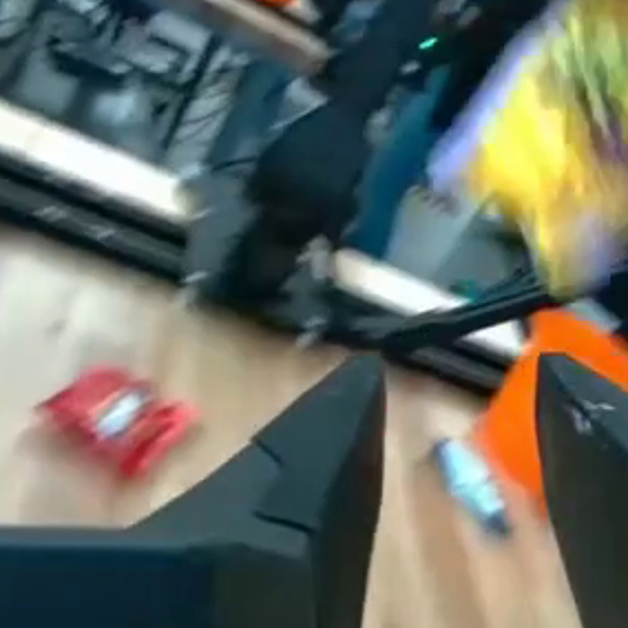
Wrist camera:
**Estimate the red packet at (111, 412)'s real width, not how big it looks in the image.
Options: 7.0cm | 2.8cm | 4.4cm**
7.0cm

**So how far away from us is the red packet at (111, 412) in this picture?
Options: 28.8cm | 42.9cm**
42.9cm

